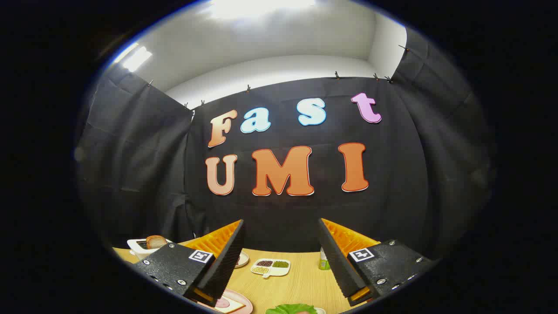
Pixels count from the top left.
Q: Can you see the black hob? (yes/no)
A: No.
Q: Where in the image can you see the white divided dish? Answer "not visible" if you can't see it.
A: (271, 267)
